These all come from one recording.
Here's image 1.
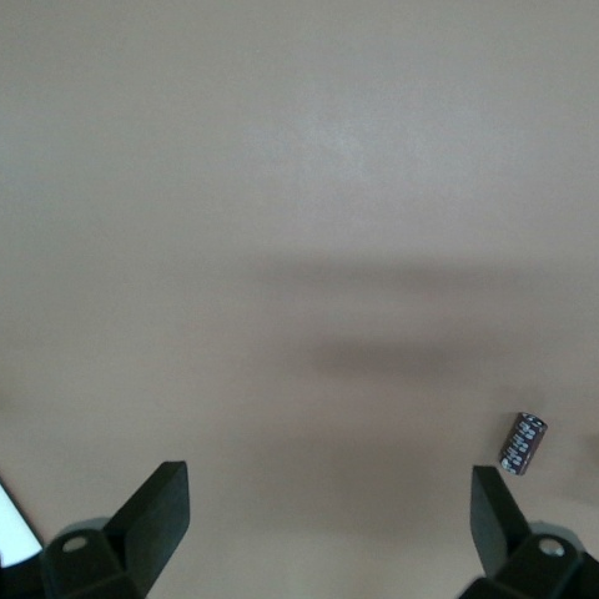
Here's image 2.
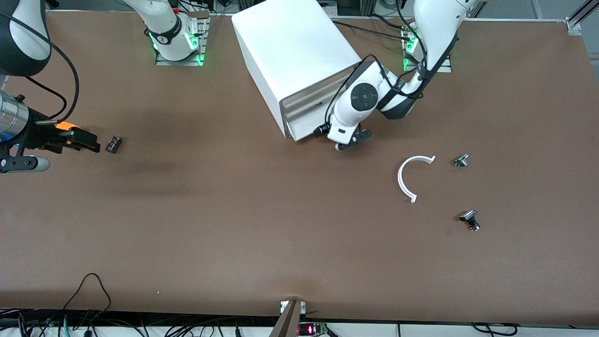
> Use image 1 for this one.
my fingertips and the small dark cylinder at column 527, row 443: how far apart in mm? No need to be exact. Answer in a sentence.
The gap between the jaw tips and the small dark cylinder at column 527, row 443 is about 401 millimeters.
